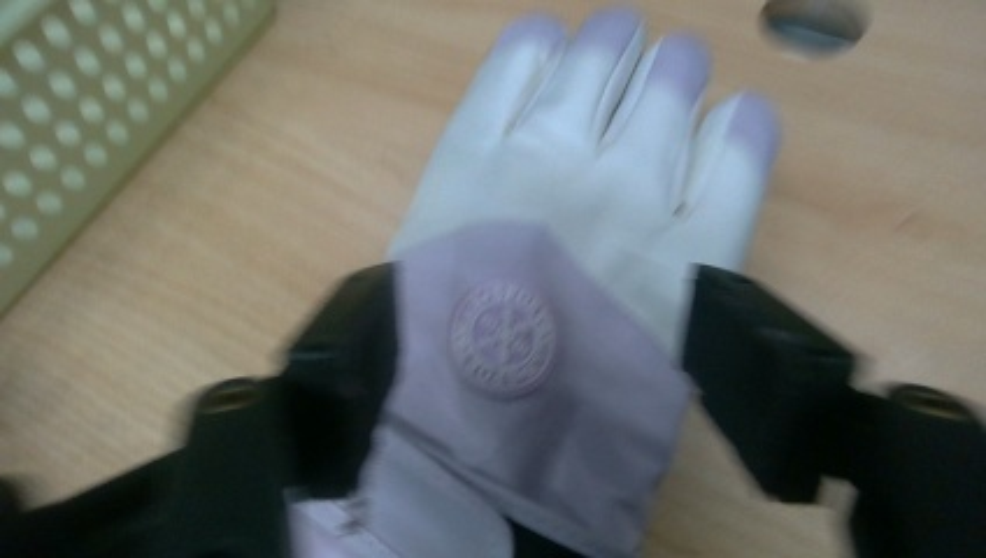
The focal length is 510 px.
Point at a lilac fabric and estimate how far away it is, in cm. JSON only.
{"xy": [538, 396], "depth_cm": 12.6}
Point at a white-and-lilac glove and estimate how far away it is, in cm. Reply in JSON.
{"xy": [580, 198], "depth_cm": 14.2}
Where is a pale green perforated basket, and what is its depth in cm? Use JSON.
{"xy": [110, 63], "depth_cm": 23.0}
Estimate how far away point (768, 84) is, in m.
0.243
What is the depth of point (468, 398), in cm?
12.6
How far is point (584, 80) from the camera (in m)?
0.162
